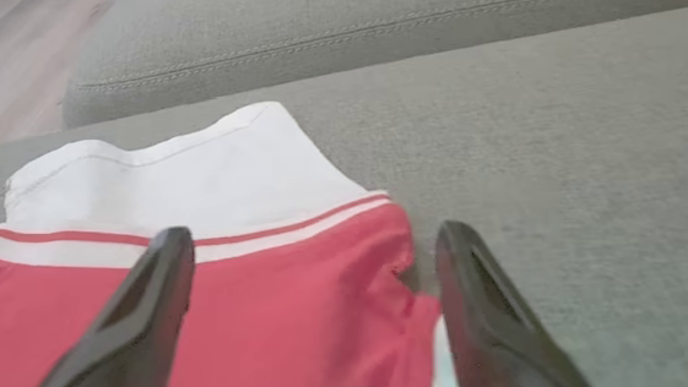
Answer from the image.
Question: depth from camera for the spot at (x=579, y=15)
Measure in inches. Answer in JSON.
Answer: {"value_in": 18.1}

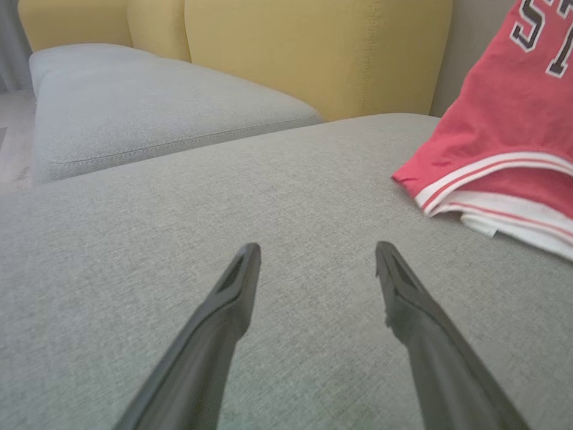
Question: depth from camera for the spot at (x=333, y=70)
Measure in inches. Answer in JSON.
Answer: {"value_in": 26.9}

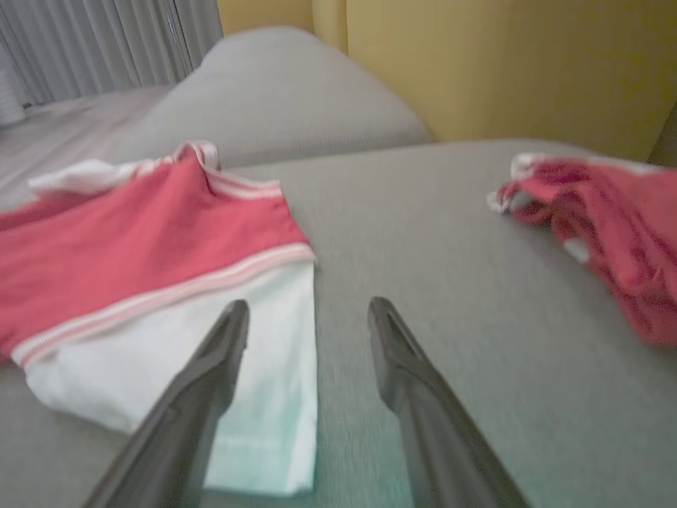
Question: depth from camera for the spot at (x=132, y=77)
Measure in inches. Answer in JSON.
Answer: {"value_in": 120.6}

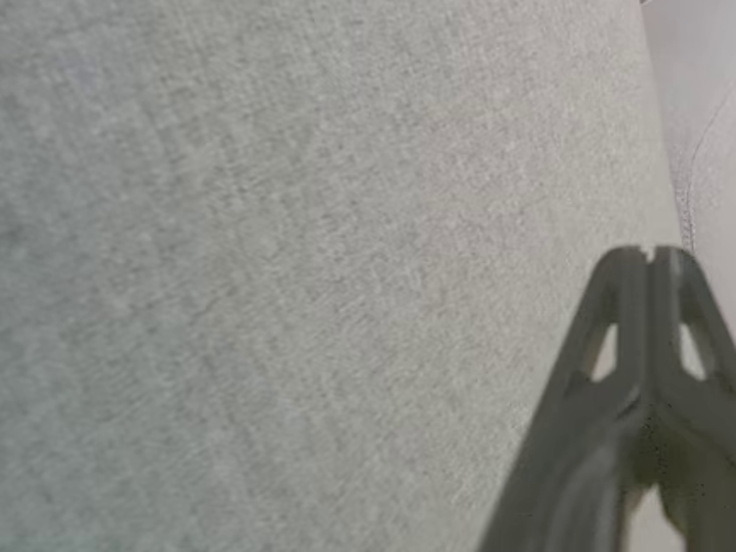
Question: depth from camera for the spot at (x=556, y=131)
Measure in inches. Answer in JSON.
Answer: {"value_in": 9.9}

